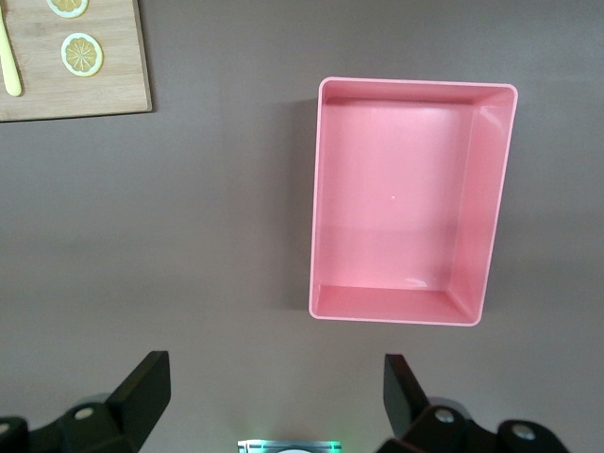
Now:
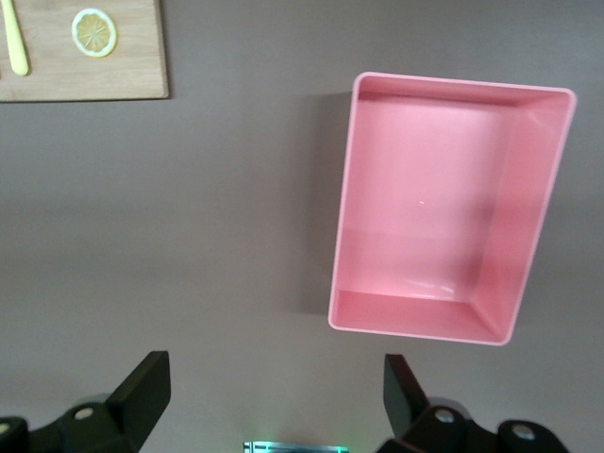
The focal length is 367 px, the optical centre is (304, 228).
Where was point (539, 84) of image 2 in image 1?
[491, 83]
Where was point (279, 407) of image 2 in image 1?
[271, 403]
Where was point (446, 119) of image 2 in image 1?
[410, 119]
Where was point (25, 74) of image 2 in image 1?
[19, 94]
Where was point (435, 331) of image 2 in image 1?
[410, 316]
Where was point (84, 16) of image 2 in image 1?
[72, 40]
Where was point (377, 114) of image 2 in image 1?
[345, 117]
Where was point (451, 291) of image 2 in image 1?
[427, 280]
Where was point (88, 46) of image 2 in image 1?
[76, 67]
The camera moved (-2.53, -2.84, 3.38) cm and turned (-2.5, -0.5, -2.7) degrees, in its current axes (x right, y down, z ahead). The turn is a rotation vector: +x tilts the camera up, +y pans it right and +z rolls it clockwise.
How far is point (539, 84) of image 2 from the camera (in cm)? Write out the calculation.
Same point in image 1: (491, 83)
Lens distortion: small
Corrected for the turn = (491, 83) rotated by (2.5, 0.5, 2.7) degrees = (506, 73)
Disparity in x = 506 - 539 = -33 px
Pixels from centre = 506 - 304 = 202 px
Depth = (focal length · move right - pixels from centre · move ahead) / disparity = (367 · (-2.53) - 202 · 3.38) / (-33) = (-928.51 - 682.76) / (-33) = -1611.27 / (-33) = 48.8 cm
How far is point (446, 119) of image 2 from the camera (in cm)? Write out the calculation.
Same point in image 1: (410, 119)
Lens distortion: small
Corrected for the turn = (410, 119) rotated by (2.5, 0.5, 2.7) degrees = (420, 106)
Disparity in x = 420 - 446 = -26 px
Pixels from centre = 420 - 304 = 116 px
Depth = (focal length · move right - pixels from centre · move ahead) / disparity = (367 · (-2.53) - 116 · 3.38) / (-26) = (-928.51 - 392.08) / (-26) = -1320.59 / (-26) = 50.8 cm
